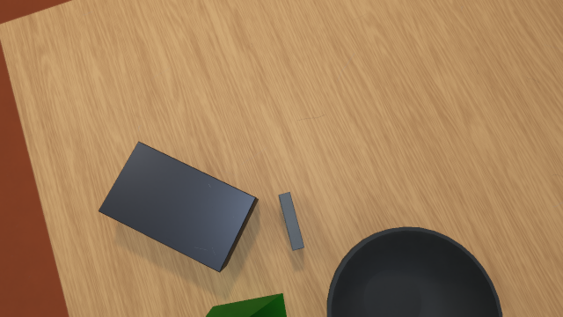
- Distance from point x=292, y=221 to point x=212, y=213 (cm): 7
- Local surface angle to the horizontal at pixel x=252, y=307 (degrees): 90
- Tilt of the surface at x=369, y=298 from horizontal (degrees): 0
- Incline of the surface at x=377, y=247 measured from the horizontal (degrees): 47
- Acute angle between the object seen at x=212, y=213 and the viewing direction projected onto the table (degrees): 66
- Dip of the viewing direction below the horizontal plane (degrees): 79
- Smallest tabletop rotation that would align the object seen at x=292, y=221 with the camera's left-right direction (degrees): 76
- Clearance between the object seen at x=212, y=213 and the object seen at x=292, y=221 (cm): 2
